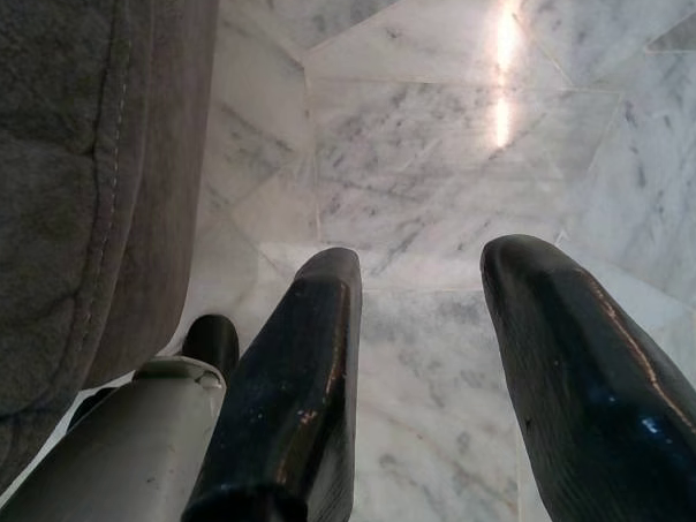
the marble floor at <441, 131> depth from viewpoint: 28 inches.
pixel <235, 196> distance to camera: 26 inches.
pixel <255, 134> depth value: 26 inches.
